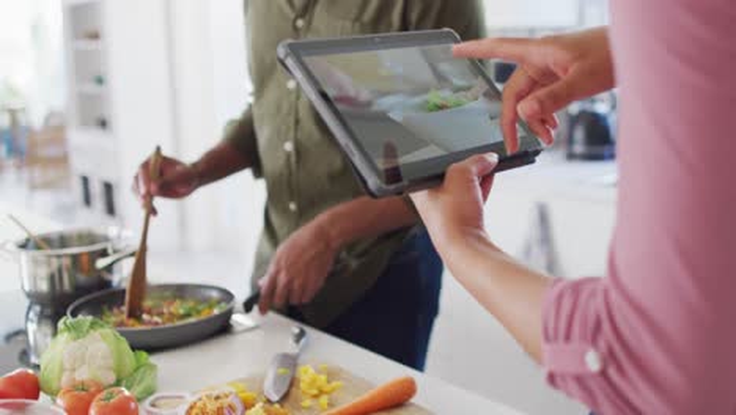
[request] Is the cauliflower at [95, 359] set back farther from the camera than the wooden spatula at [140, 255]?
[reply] no
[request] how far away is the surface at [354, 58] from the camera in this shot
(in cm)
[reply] 185.0 centimetres
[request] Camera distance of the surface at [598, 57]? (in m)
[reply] 1.621 metres
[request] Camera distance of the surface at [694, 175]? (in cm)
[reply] 132.8 centimetres
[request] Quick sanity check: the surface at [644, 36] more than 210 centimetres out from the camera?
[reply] no
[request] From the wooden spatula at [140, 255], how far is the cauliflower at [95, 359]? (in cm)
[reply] 33.3 centimetres
